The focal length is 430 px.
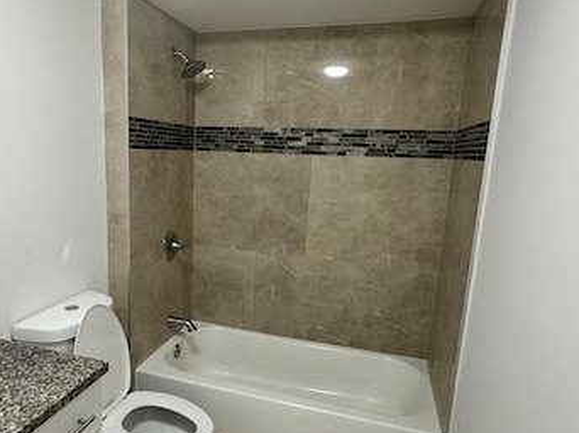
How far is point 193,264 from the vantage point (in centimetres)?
269

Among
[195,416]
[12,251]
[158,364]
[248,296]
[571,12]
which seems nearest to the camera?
[571,12]

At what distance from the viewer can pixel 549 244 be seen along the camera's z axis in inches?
42.3

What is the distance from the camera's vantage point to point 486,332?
1465 millimetres

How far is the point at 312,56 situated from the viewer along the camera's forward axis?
2.43m

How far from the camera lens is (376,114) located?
2.41 metres

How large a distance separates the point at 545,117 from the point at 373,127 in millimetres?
1270

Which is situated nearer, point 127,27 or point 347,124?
point 127,27

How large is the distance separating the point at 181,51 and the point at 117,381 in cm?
172

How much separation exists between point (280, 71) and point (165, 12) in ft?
2.24

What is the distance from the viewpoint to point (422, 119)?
7.78 ft

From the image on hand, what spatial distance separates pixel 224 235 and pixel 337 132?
2.93ft

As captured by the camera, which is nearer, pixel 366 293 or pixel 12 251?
pixel 12 251

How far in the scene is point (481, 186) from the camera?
1696mm

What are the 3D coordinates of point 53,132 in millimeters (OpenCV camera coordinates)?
(-912, -321, 1573)

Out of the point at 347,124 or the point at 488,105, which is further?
the point at 347,124

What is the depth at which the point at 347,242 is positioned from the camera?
2.51 meters

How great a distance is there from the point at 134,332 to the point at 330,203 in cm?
126

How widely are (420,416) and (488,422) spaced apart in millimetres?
697

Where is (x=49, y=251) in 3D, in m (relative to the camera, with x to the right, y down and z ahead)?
(-0.95, 0.14, 1.59)

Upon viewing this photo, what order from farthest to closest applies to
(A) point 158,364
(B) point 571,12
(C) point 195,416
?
(A) point 158,364
(C) point 195,416
(B) point 571,12

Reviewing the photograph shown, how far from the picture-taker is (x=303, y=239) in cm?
256

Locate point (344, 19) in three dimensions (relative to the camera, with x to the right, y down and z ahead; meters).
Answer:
(0.25, -0.97, 2.28)
